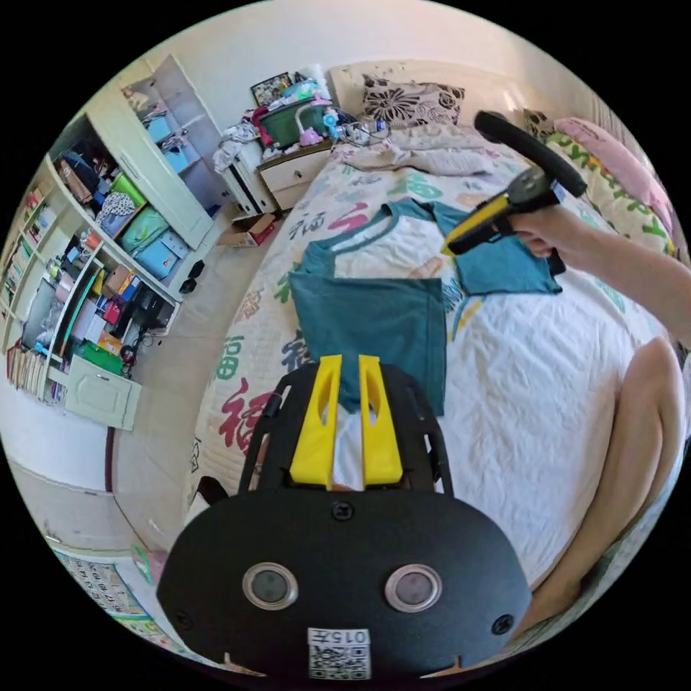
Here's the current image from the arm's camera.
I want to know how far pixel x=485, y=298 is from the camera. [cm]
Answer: 25.9 cm
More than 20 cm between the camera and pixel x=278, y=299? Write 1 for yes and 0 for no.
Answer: 1
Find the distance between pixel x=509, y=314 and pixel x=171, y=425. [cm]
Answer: 155.2 cm
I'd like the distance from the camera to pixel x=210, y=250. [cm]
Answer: 155.9 cm
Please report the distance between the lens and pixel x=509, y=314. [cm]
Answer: 23.5 cm
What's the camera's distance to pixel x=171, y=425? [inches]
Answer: 35.5 in
